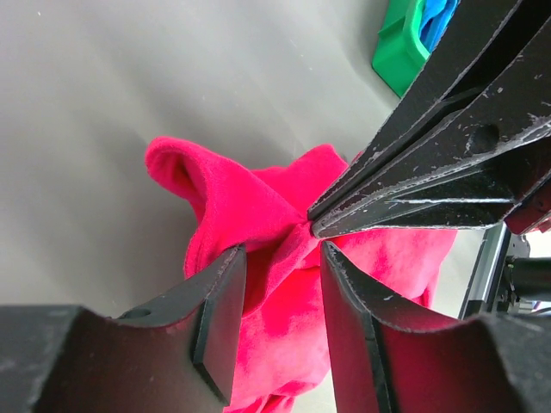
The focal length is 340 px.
the table seen at (120,95) camera distance (millimetres) ... 208
point-to-point distance pixel (532,14)–pixel (448,120) (millimetres) ... 32
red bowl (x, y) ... red bowl not visible
